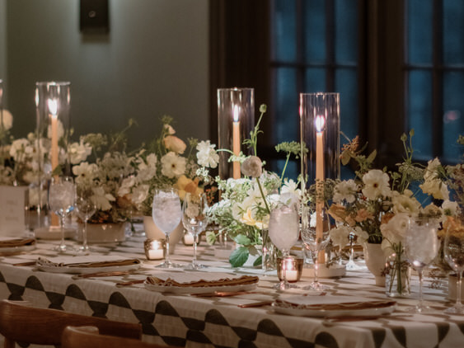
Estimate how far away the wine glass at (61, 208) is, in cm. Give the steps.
Endpoints: (62, 177), (62, 248)
Real size ≈ 22.5 cm
Size in the image = 248 − 177 = 71 px
Focal length ≈ 1530 px
Distance from the camera = focal length × real size ÷ size in the image = 1530 × 22.5 ÷ 71 = 484.9 cm
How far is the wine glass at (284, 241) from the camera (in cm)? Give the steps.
Endpoints: (280, 204), (280, 285)
Real size ≈ 21.2 cm
Size in the image = 285 − 204 = 81 px
Distance from the camera = focal length × real size ÷ size in the image = 1530 × 21.2 ÷ 81 = 400.4 cm
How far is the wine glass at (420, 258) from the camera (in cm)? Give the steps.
Endpoints: (421, 219), (421, 312)
Real size ≈ 22.2 cm
Size in the image = 312 − 219 = 93 px
Distance from the camera = focal length × real size ÷ size in the image = 1530 × 22.2 ÷ 93 = 365.2 cm
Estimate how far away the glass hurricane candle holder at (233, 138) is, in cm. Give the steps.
Endpoints: (235, 88), (235, 178)
Real size ≈ 27.5 cm
Size in the image = 178 − 88 = 90 px
Distance from the camera = focal length × real size ÷ size in the image = 1530 × 27.5 ÷ 90 = 467.5 cm
